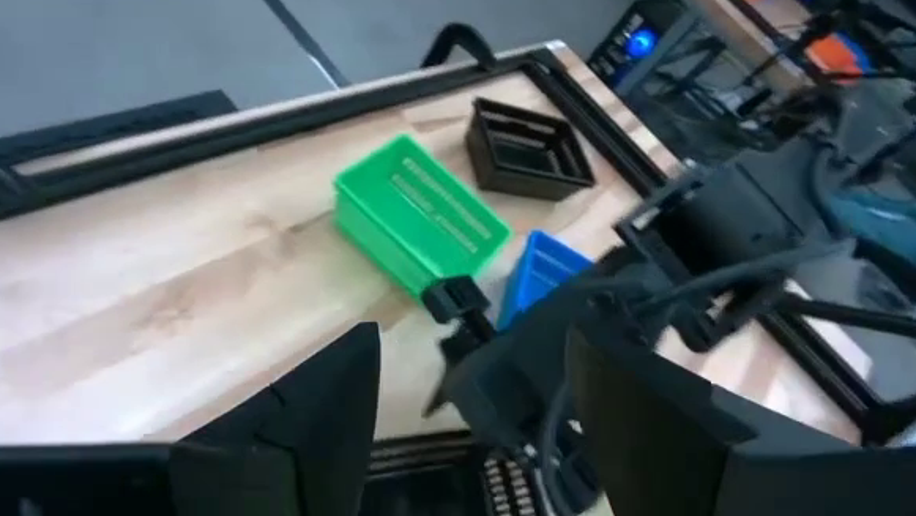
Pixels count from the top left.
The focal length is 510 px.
Robot self-check: advance 900 millimetres in gripper direction; still short of the green basket at (415, 218)? Answer yes or no.
no
Could you work out how far sideways the hand must move to line up with the green basket at (415, 218) (millimeters)? A rough figure will do. Spell it out.
twenty-three millimetres left
